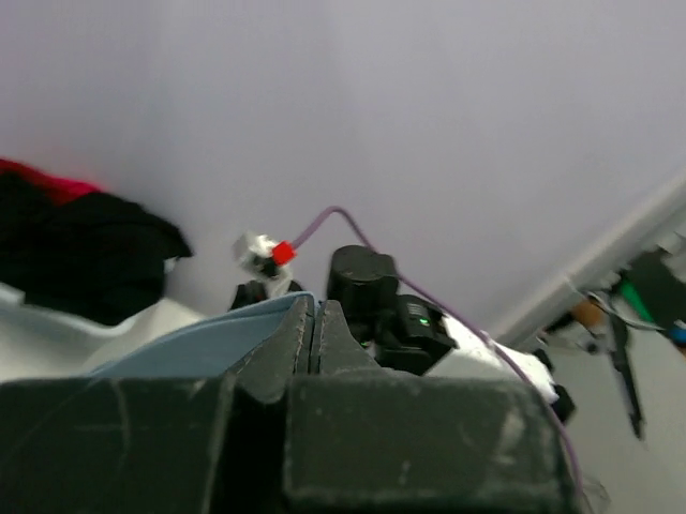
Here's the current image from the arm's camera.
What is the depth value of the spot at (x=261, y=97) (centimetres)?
65.5 centimetres.
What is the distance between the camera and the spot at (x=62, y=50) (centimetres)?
63.1 centimetres.
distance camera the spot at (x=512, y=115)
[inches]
25.5 inches.
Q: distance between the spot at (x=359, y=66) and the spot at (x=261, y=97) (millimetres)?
159 millimetres.
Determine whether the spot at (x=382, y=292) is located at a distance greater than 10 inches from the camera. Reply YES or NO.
YES.
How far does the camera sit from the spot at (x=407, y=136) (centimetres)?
67.4 centimetres.
